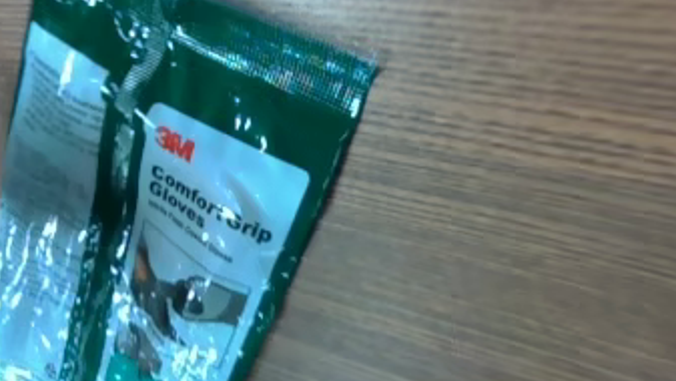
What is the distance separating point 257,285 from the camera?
23.5 cm

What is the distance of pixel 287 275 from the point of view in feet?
0.751

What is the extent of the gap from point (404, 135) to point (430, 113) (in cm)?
1.1

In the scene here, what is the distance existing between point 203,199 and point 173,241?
0.078 ft

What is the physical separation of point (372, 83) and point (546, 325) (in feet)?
0.290

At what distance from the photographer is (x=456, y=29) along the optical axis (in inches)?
7.22

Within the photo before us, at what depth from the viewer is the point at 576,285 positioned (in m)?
0.184

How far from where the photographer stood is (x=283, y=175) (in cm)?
22.0

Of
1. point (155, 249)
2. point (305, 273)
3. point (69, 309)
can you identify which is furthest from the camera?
point (69, 309)

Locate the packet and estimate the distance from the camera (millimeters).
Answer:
[163, 265], 251 millimeters

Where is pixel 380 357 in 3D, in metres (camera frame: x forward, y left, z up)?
(0.219, -0.014, -0.057)

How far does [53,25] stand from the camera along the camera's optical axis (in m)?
0.249

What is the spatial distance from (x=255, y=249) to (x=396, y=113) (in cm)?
7.3

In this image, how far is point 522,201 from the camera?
0.186 meters

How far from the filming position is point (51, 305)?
0.284 metres

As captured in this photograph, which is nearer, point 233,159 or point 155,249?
point 233,159

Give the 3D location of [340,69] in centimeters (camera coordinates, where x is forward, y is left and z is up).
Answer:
(20.2, 0.0, 3.7)
